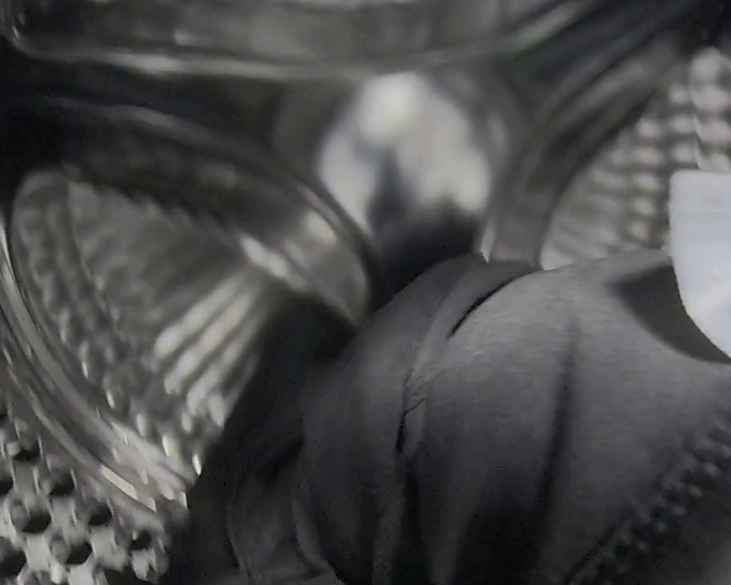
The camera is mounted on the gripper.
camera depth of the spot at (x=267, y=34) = 175 millimeters
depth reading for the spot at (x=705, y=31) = 173 millimeters
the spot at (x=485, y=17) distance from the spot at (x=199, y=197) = 146 millimeters
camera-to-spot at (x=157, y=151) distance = 195 millimeters
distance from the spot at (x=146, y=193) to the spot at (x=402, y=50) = 131 millimeters
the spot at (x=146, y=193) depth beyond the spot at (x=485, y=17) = 37 millimeters
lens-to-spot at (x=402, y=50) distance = 171 millimeters
